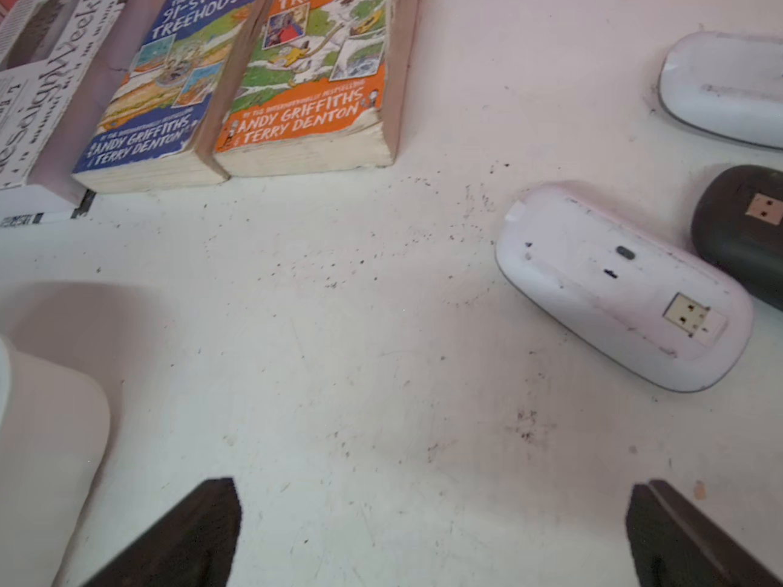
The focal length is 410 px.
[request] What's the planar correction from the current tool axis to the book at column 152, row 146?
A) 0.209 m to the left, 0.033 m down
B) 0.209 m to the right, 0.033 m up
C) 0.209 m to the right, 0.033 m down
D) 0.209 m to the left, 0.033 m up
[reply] D)
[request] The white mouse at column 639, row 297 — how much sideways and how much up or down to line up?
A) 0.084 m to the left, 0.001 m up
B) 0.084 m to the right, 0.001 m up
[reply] B)
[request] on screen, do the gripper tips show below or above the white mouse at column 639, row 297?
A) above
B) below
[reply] B)
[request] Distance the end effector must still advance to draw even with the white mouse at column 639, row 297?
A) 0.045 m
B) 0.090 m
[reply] B)
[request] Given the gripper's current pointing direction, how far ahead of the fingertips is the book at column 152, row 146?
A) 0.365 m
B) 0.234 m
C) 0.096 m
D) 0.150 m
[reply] B)
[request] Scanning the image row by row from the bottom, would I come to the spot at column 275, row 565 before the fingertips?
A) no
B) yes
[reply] B)
